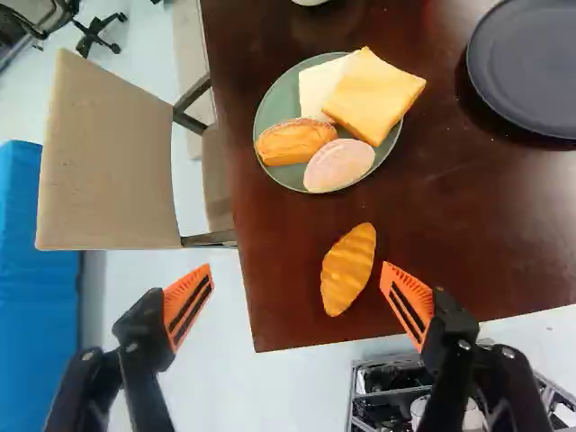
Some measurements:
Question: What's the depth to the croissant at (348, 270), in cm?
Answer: 29.2cm.

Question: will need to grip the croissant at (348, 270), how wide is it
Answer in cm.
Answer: 7.0cm.

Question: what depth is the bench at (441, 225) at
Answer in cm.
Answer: 30.3cm.

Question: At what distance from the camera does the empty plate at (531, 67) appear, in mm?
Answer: 289mm.

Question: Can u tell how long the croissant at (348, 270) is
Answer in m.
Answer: 0.128m.

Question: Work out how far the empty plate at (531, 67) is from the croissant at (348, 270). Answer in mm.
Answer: 395mm.

